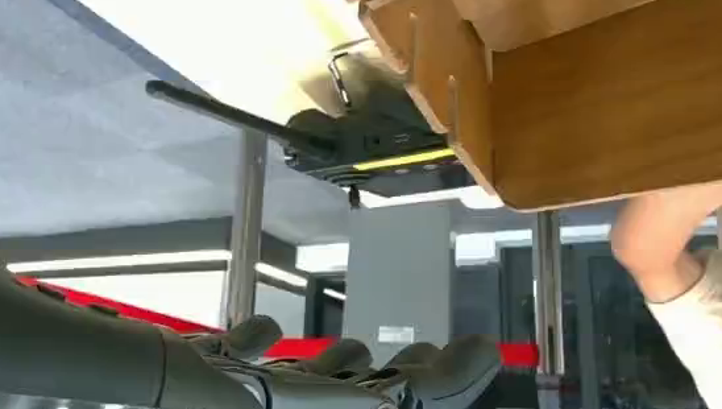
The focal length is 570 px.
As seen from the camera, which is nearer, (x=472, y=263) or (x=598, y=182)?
(x=598, y=182)

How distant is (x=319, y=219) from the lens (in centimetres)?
323.5

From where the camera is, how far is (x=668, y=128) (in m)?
0.167

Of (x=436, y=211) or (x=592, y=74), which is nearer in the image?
(x=592, y=74)

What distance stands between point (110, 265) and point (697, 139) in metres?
3.653

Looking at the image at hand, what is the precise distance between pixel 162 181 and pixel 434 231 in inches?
78.17

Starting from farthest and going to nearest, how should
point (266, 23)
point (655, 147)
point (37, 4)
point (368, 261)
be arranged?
1. point (37, 4)
2. point (368, 261)
3. point (266, 23)
4. point (655, 147)

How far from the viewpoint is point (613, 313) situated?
134.23 inches

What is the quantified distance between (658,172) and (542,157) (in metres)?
0.035

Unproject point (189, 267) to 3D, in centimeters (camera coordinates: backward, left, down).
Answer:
(-338.1, 103.6, 37.7)

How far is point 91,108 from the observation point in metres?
2.081

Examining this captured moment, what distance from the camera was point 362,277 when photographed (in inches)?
43.59

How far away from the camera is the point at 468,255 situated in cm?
354.5

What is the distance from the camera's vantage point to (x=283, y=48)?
0.352 m

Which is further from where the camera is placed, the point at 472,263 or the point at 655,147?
the point at 472,263

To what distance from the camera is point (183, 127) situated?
2.220m

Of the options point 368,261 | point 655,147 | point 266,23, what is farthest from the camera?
point 368,261

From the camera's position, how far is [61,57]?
5.827 feet

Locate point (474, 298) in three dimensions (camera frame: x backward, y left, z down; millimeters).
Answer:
(-3519, -694, 580)

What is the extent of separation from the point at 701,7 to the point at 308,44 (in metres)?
0.223

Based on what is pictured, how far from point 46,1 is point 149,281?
7.165ft

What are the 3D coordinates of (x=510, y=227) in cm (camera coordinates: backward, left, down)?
(-330.8, -85.4, 13.4)

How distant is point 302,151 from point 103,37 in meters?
1.587
